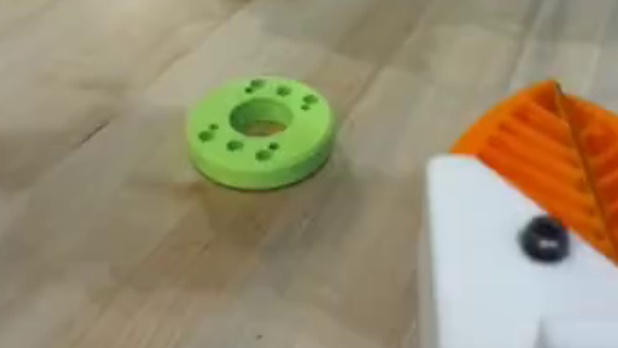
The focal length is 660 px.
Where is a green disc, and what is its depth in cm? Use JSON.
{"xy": [261, 126], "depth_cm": 42.1}
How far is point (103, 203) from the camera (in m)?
0.369
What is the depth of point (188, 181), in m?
0.385
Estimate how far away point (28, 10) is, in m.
0.525
